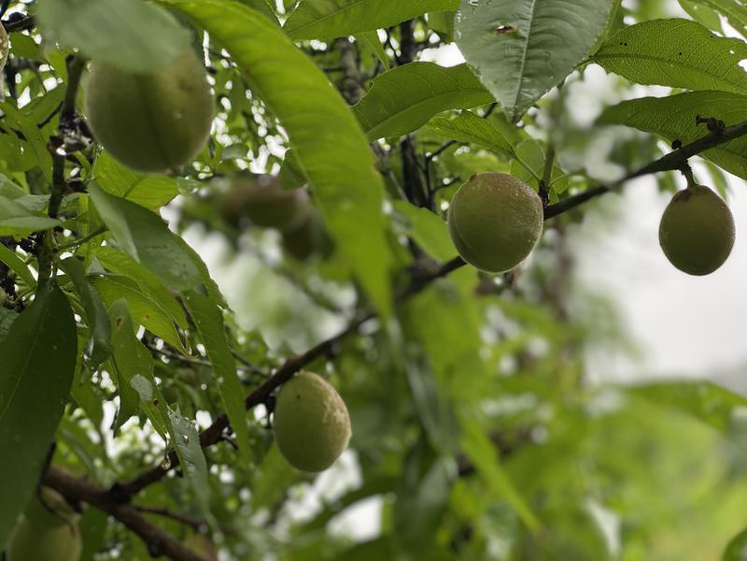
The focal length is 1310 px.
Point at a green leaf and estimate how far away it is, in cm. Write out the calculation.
Location: (222, 366)
Opposite edges: (194, 292), (248, 464)
Span in the image = √((248 - 194)² + (464 - 292)²) = 180 px
True span ≈ 6.3 cm
Distance = focal length × true span / span in the image = 1310 × 6.3 / 180 = 45.9 cm
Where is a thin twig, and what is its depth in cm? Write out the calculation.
Location: (59, 165)
Opposite edges: (40, 285), (76, 55)
Span in the image = √((76 - 40)² + (285 - 55)²) = 233 px
True span ≈ 7.2 cm
Distance = focal length × true span / span in the image = 1310 × 7.2 / 233 = 40.5 cm
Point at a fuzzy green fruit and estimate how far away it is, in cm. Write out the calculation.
Location: (150, 112)
Opposite edges: (86, 110), (212, 115)
Span in the image = √((212 - 86)² + (115 - 110)²) = 126 px
True span ≈ 3.8 cm
Distance = focal length × true span / span in the image = 1310 × 3.8 / 126 = 39.5 cm
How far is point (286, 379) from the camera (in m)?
0.60
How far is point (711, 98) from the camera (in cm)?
46.2
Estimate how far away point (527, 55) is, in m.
0.40
